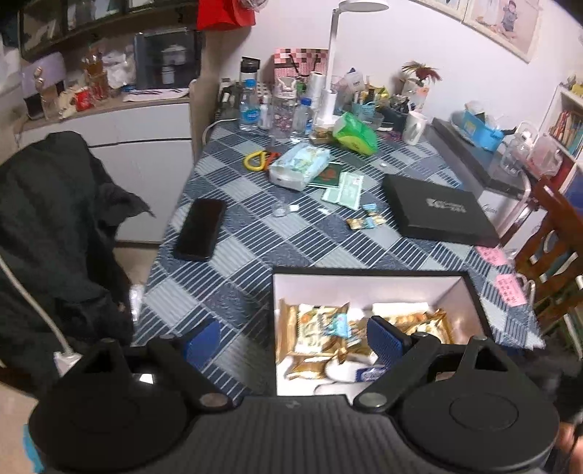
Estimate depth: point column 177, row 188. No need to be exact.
102 centimetres

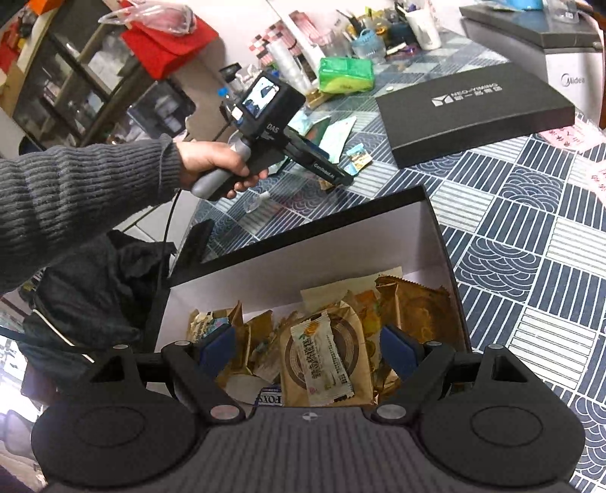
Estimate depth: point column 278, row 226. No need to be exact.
46 centimetres

